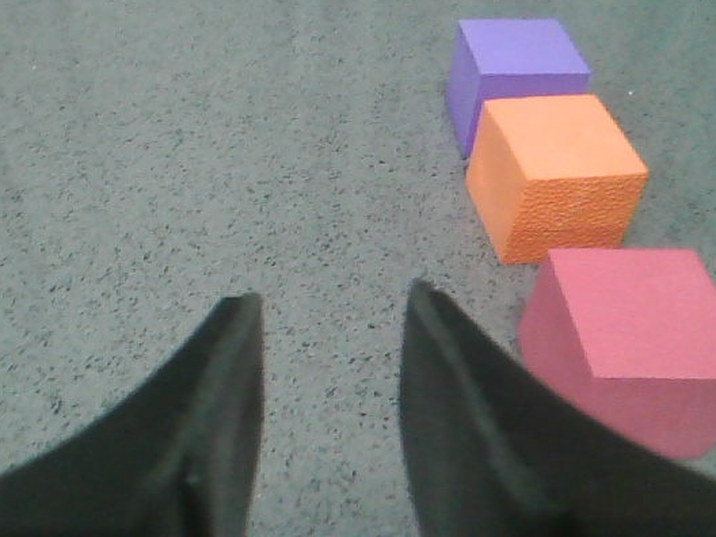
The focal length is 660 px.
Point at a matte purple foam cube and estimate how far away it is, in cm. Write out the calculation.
Pixel: (507, 58)
Endpoints: (446, 98), (566, 33)
Apparent span = sqrt((566 - 446)**2 + (98 - 33)**2) = 136 px
Real span ~ 8.0 cm
Distance = focal length * real span / apparent span = 660 * 8.0 / 136 = 38.8 cm
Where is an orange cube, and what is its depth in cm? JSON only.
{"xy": [555, 174], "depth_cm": 29.9}
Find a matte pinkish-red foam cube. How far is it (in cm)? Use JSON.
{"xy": [631, 332], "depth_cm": 23.6}
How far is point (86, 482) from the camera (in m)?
0.06
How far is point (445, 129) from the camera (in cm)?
41.9
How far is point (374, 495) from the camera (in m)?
0.25
